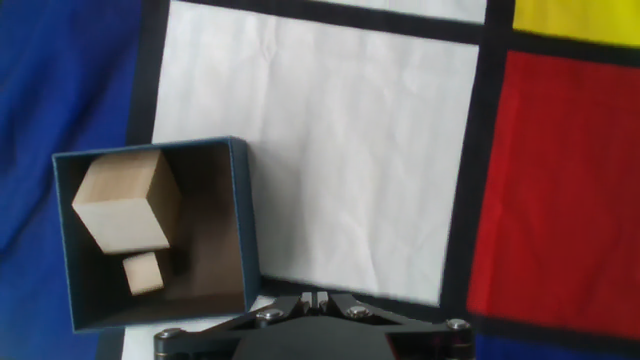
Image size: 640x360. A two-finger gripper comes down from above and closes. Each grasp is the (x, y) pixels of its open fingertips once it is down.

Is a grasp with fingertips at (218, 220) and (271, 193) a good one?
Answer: Yes

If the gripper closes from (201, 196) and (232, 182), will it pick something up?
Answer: No

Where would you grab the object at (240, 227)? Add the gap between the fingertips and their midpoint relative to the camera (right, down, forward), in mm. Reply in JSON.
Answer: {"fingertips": [[226, 213], [261, 192]], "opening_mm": 36, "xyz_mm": [-70, 24, 402]}

